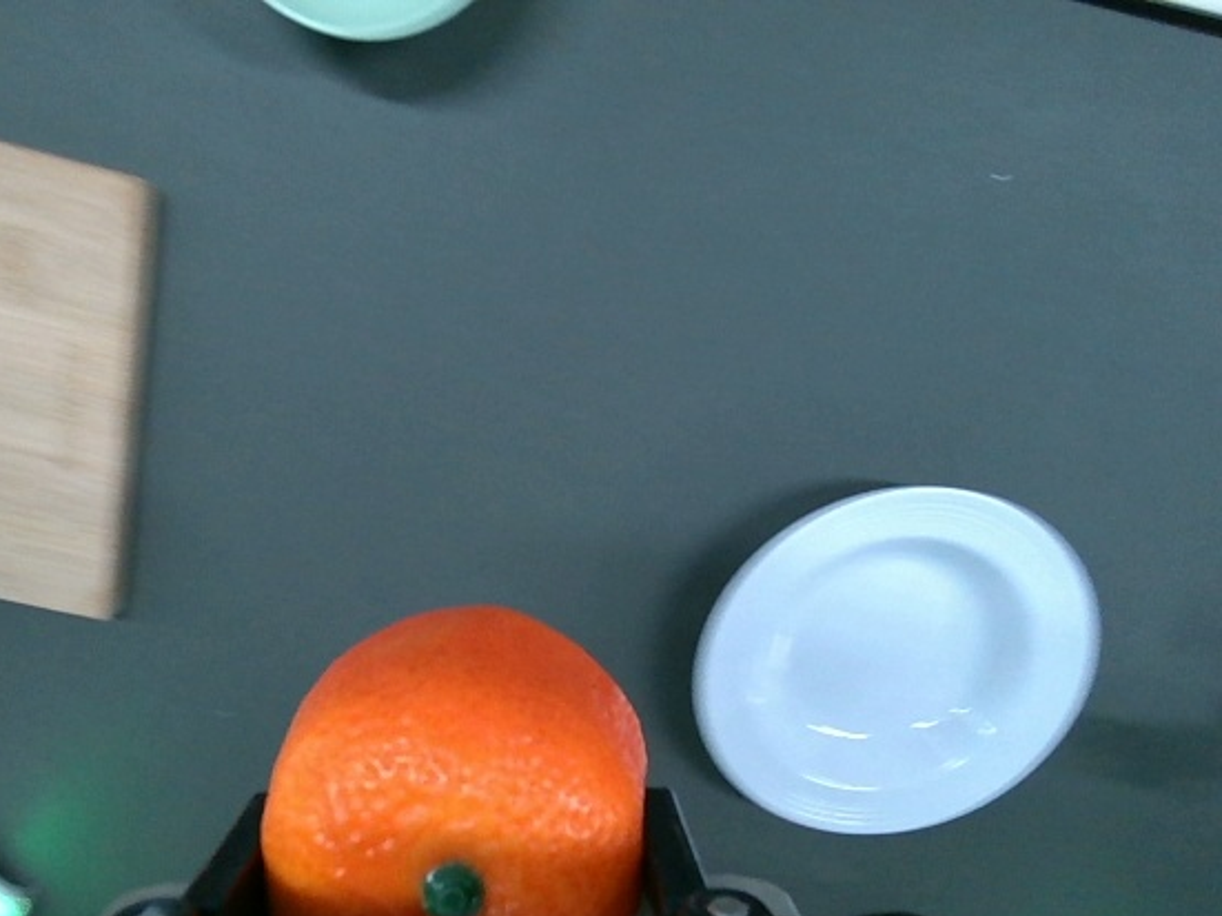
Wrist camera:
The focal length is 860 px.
> the plate at 897,657 how wide
about 0.228 m
> distance the orange at 455,817 and the plate at 897,657
about 0.446 m
> Depth-wise, the plate at 897,657 or the orange at 455,817: which comes first?
the orange
